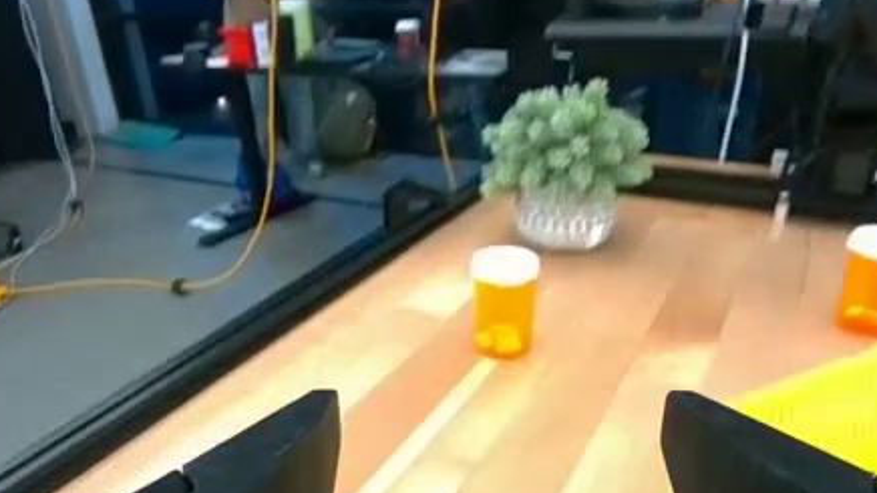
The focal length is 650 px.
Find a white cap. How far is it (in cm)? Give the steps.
Pixel: (501, 264)
Endpoints: (471, 265), (540, 265)
Size in pixels = 540 - 471 = 69 px
Actual size ≈ 4.4 cm
Depth = focal length · actual size / size in pixels = 650 · 4.4 / 69 = 41.4 cm
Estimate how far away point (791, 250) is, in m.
0.58
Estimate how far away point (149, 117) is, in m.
4.37
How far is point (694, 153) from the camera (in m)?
1.06
